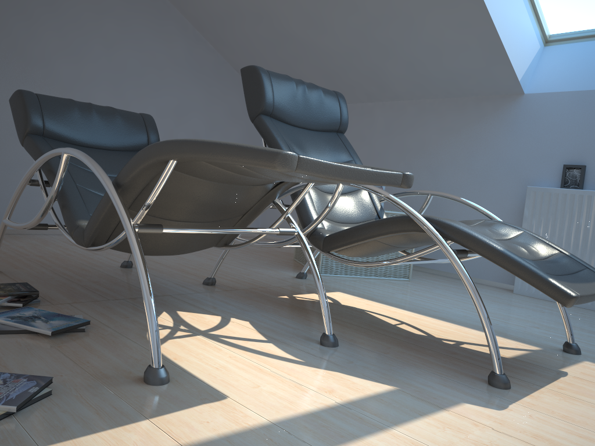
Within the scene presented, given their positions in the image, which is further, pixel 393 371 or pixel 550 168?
pixel 550 168

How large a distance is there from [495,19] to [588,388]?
2.56 m

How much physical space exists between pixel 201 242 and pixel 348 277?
5.56 ft

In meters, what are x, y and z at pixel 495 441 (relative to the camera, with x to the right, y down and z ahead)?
(0.52, 0.57, 1.34)

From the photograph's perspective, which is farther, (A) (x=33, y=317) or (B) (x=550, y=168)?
(B) (x=550, y=168)

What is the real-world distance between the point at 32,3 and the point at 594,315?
4.68 m

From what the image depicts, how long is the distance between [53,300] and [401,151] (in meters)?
3.30

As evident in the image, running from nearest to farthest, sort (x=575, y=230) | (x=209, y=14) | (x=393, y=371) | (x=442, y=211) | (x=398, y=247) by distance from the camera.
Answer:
1. (x=393, y=371)
2. (x=398, y=247)
3. (x=575, y=230)
4. (x=442, y=211)
5. (x=209, y=14)

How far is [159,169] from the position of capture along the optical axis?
1695mm

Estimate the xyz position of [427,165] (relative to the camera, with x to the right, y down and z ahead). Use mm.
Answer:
(1133, -504, 4496)

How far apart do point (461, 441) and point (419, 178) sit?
11.3 ft

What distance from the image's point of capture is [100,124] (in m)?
2.76

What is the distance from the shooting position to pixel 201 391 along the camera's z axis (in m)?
1.46

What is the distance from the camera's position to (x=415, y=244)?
2.36 meters

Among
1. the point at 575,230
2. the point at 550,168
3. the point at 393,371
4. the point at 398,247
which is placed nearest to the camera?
the point at 393,371

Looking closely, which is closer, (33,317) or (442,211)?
(33,317)

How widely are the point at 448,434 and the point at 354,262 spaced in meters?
1.03

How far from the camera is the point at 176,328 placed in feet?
6.70

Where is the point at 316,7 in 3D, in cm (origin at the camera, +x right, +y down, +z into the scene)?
(15, -171, 407)

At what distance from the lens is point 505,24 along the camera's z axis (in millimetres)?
3564

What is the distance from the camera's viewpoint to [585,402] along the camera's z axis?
1.70 m

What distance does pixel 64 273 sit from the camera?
9.39 feet

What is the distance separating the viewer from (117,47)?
4.61m
